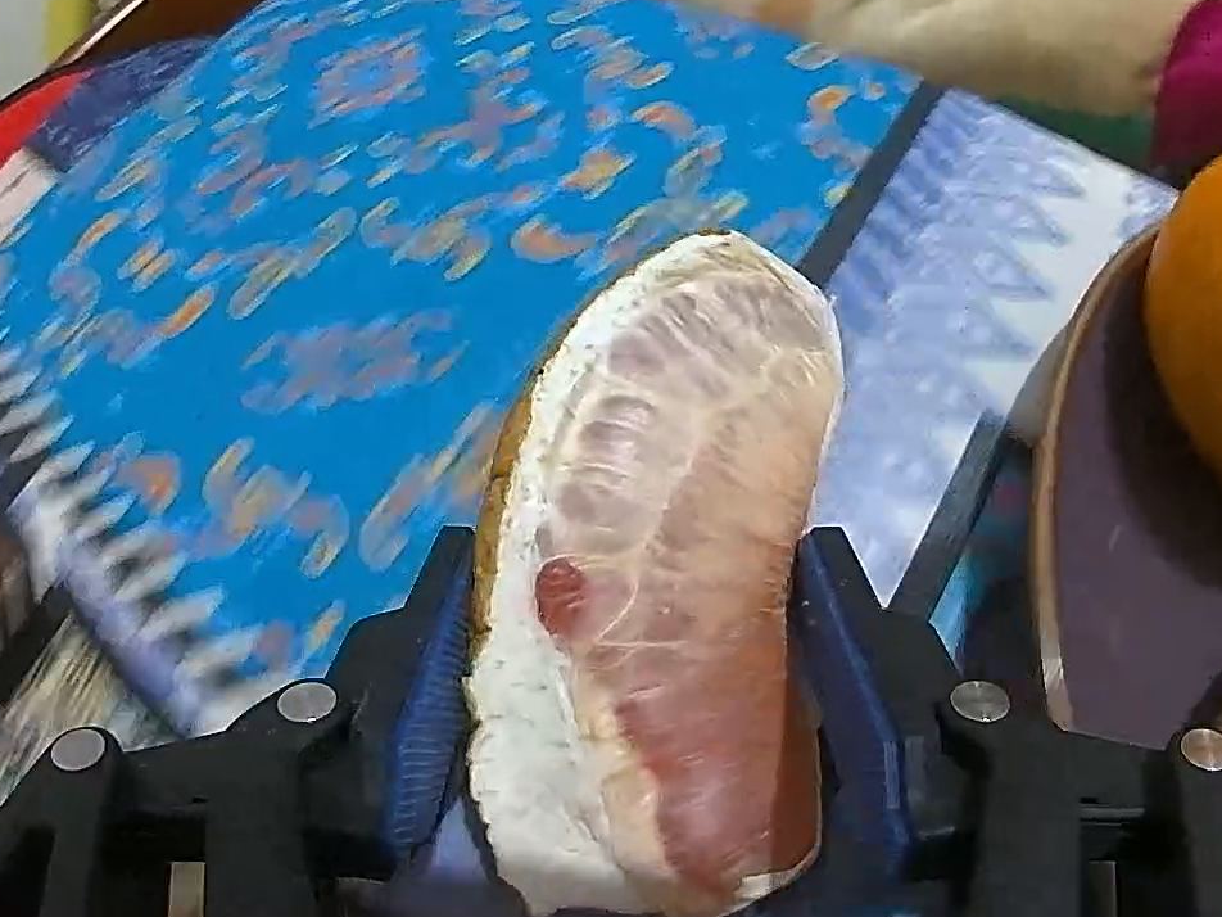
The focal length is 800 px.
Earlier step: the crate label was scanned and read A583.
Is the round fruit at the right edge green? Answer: No, the round fruit at the right edge is orange.
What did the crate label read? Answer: The crate label read A583.
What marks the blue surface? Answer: It has scattered swirling, flower-like markings in orange and purple tones.
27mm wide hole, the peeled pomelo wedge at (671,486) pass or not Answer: no
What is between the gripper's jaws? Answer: A wedge of citrus fruit
